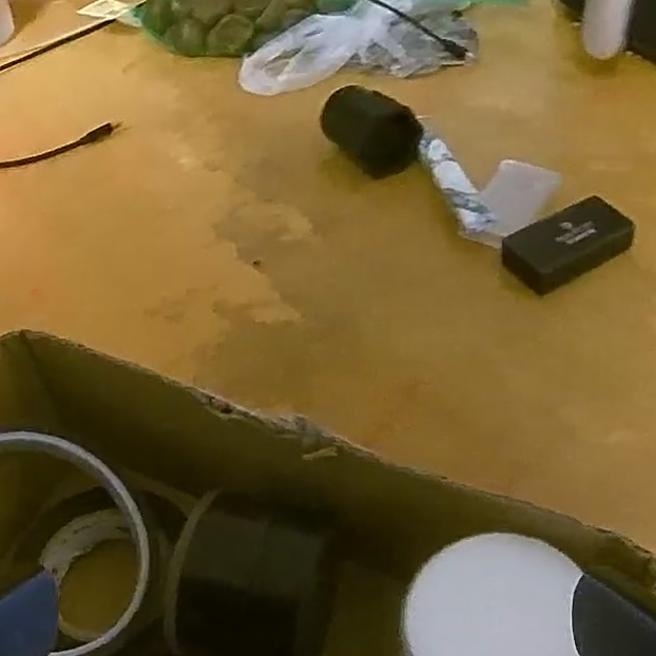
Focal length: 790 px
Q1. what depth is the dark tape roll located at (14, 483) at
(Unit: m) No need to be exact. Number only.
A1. 0.29

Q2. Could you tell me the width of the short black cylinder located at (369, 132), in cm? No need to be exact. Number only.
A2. 4

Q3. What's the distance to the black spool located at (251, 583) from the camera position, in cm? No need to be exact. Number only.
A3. 22

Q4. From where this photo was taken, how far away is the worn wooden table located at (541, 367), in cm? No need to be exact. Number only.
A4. 34

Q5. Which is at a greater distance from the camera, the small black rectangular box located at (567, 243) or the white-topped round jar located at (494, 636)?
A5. small black rectangular box

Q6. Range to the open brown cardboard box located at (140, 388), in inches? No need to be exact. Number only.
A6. 10

